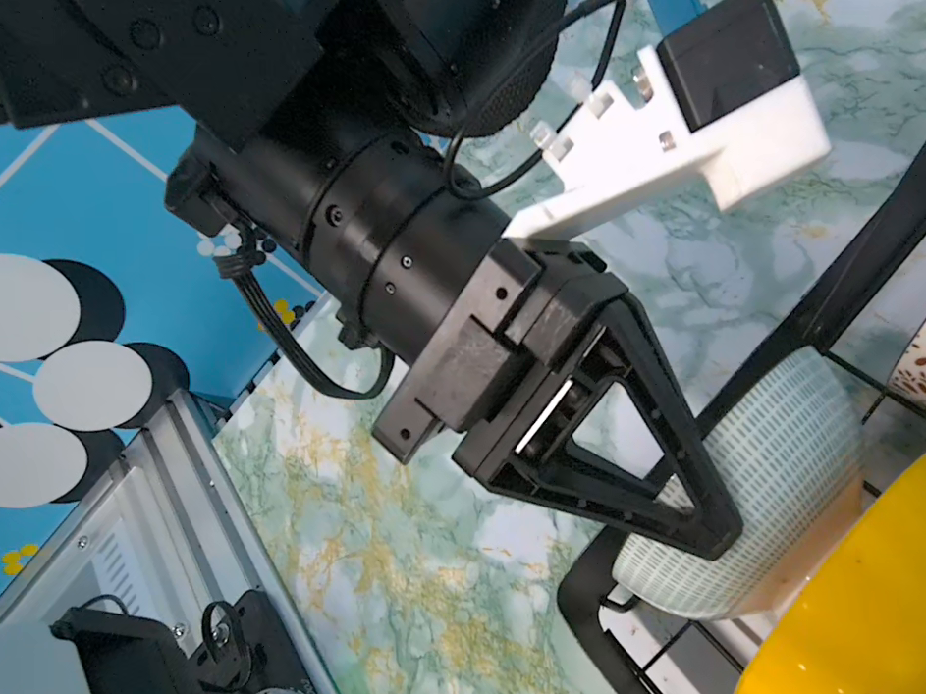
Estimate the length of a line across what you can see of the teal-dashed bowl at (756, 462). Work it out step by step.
Physical span ≈ 9.4 cm
Edge pixels: (676, 614), (848, 391)
Span in the image = √((848 - 676)² + (614 - 391)²) = 282 px
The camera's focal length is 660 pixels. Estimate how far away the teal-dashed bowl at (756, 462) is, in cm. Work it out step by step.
Distance = focal length × physical span / span in the image = 660 × 9.4 / 282 = 22.0 cm
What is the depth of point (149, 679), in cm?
29.6
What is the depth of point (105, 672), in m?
0.28
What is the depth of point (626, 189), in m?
0.18
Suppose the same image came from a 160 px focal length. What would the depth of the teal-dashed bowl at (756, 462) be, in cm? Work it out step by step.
Distance = focal length × physical span / span in the image = 160 × 9.4 / 282 = 5.3 cm
